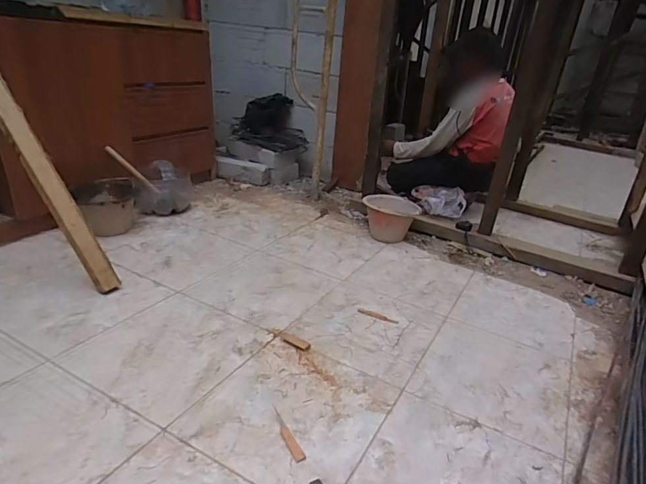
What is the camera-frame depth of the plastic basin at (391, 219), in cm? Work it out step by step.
Edges: (367, 213), (421, 213)
True size parallel to the image plane ≈ 24.6 cm
Size in pixels = 421 - 367 = 54 px
Focal length ≈ 420 px
Distance = focal length · true size / size in pixels = 420 · 24.6 / 54 = 191.3 cm
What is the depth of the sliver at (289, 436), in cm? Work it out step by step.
Edges: (273, 408), (302, 461)
True size parallel to the image plane ≈ 13.2 cm
Size in pixels = √((302 - 273)² + (461 - 408)²) = 60 px
Distance = focal length · true size / size in pixels = 420 · 13.2 / 60 = 92.4 cm
